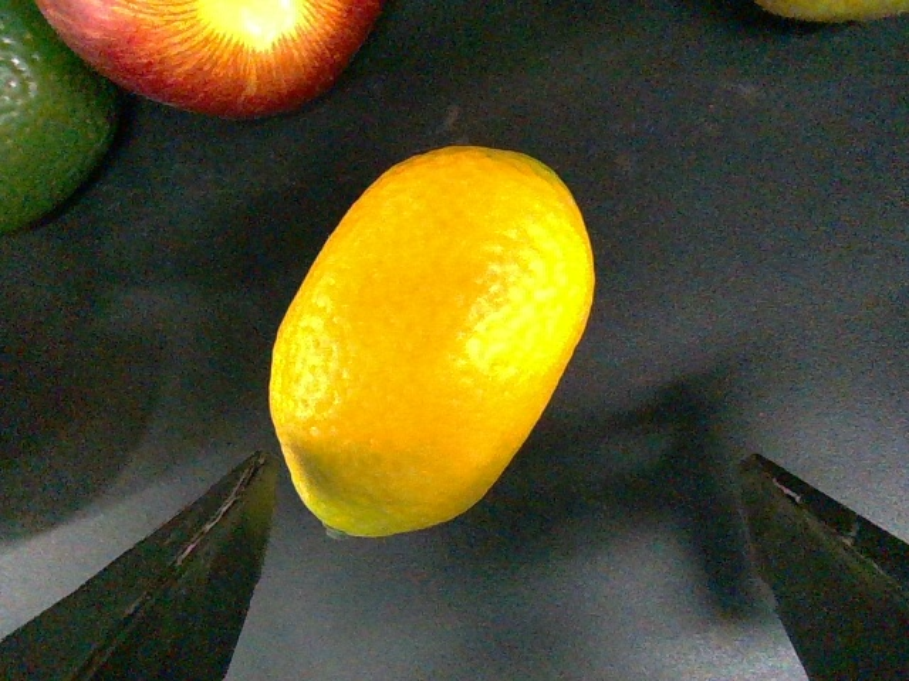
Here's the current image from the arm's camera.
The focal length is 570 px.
nearer of the red apple and the black shelf deck: red apple
approx. length of the lemon (centimetres): 8
grip width for the lemon (centimetres): 5
line length the green fruit at (x=43, y=128) to the red apple at (x=215, y=48) (centimetres): 5
the lemon depth estimate (centimetres): 9
